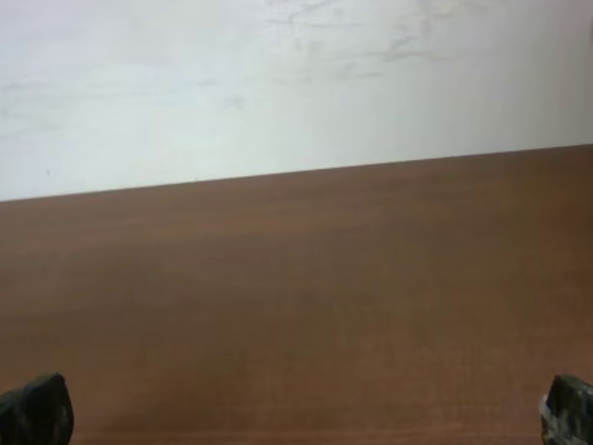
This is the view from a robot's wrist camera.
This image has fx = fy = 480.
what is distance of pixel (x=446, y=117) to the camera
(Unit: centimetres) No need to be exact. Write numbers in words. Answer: Fifty-nine centimetres.
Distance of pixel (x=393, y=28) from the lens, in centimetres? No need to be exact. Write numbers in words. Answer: Fifty-four centimetres.
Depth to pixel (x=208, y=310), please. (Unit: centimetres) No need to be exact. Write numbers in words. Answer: Forty centimetres.
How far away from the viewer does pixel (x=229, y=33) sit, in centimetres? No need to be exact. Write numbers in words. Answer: Fifty-five centimetres.
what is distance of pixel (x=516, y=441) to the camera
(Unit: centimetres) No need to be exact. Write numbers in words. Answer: Twenty-six centimetres.
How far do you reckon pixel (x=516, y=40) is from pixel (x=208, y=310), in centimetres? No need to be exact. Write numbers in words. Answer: Forty-five centimetres.
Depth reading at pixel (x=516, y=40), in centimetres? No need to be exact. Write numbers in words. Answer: Fifty-five centimetres.
